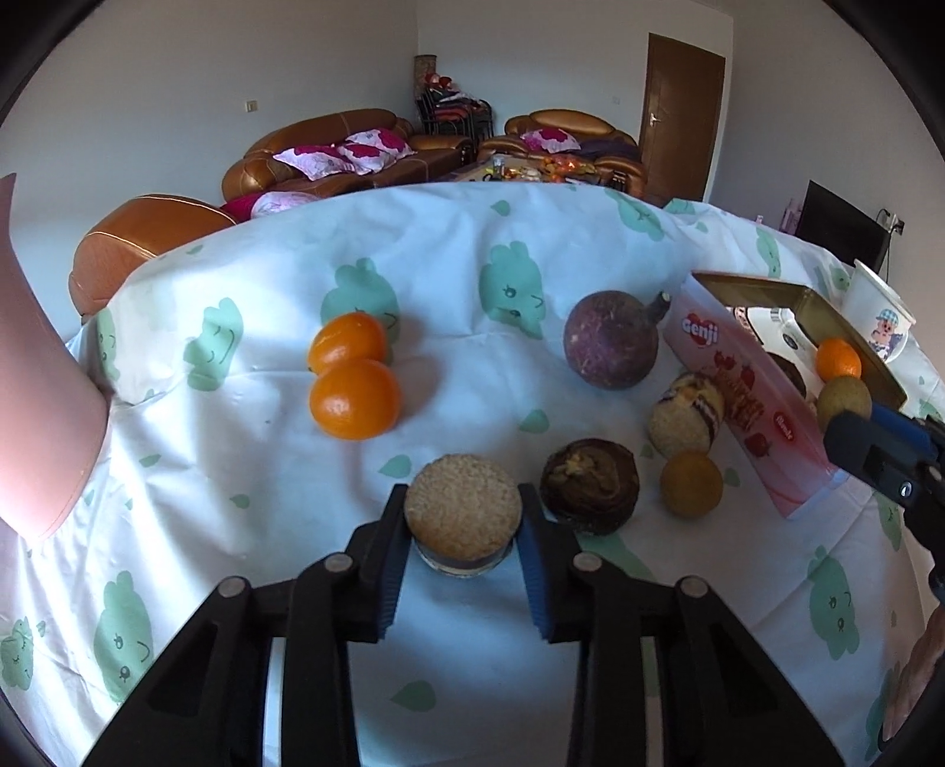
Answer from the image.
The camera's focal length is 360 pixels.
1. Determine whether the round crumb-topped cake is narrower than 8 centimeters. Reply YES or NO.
YES
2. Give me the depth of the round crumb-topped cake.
That's 9.8 centimeters.
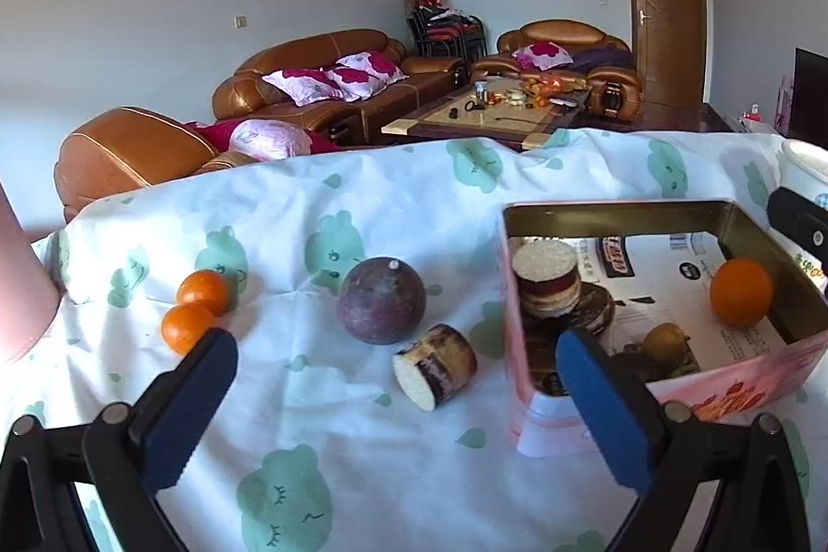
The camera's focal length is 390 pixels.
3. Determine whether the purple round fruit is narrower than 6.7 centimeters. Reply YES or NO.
YES
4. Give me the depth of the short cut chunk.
That's 16.1 centimeters.
